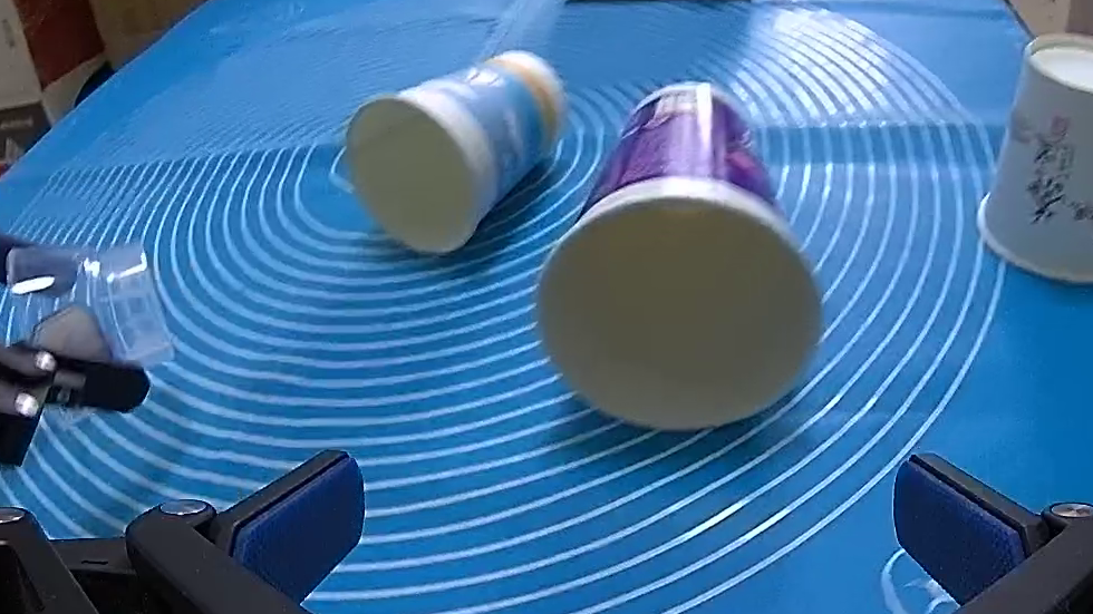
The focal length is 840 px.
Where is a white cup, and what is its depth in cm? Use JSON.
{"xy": [1055, 213], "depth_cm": 28.2}
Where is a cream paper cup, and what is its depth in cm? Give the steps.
Location: (677, 303)
Edges: (540, 326), (782, 218)
Apparent size = sqrt((782 - 540)**2 + (326 - 218)**2) = 265 px
Actual size ~ 7.5 cm
Distance from the camera = focal length * actual size / apparent size = 840 * 7.5 / 265 = 23.8 cm
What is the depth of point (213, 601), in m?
0.07
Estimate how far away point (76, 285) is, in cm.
23.1
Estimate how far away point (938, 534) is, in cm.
11.5
